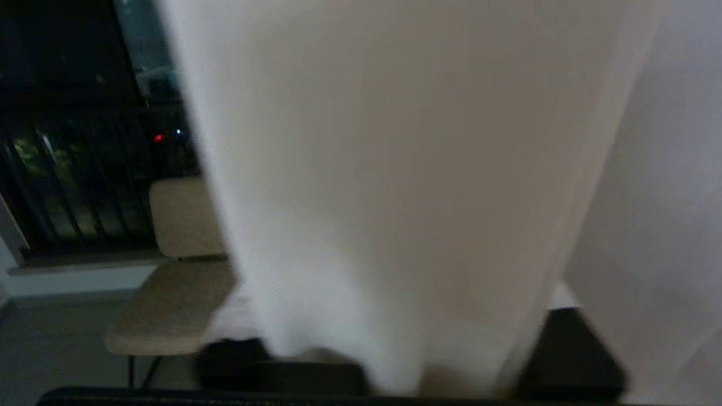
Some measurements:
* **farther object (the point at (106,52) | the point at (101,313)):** The point at (101,313)
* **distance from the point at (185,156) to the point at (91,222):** 0.66 m
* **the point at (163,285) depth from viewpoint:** 1.54 m
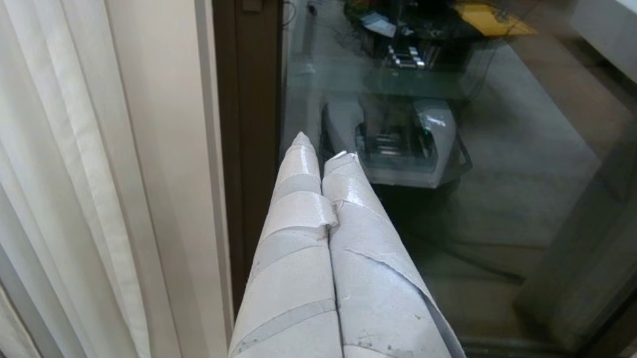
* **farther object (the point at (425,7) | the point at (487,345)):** The point at (487,345)
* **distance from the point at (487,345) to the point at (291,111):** 0.91 m
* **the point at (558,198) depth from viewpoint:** 0.92 m
